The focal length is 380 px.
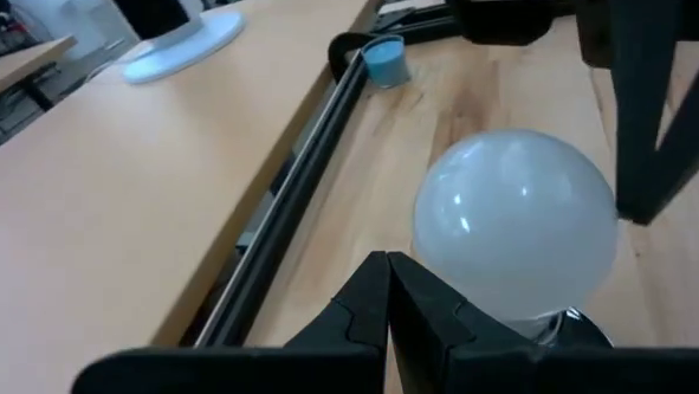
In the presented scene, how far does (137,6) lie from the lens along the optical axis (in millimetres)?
740

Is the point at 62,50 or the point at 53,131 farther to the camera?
the point at 62,50

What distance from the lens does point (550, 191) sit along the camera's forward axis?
0.327 ft

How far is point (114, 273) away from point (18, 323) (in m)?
0.097

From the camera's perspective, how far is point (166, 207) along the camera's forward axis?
0.417m

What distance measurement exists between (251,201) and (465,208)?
1.017ft

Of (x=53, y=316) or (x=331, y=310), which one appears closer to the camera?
(x=331, y=310)

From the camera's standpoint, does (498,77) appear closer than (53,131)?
Yes

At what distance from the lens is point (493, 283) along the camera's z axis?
4.14 inches

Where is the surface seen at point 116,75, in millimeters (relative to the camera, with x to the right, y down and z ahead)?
(-555, -290, 911)

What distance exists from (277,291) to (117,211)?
271 millimetres

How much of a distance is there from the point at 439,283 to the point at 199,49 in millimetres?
824

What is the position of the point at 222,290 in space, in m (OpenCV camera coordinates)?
(-0.108, 0.080, 0.326)

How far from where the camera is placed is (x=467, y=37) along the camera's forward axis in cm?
18.1

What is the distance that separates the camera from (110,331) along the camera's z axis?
0.307 meters

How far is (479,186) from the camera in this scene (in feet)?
0.348

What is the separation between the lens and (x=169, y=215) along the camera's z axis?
1.323 ft
